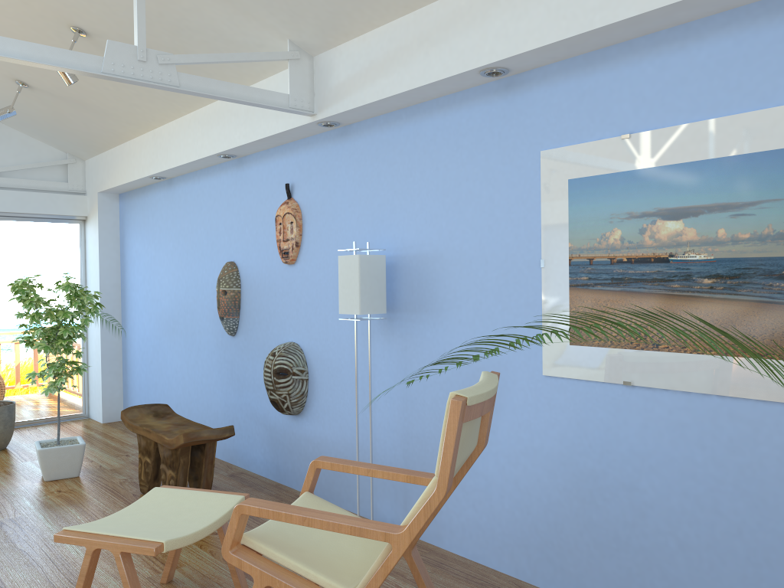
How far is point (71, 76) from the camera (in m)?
4.087
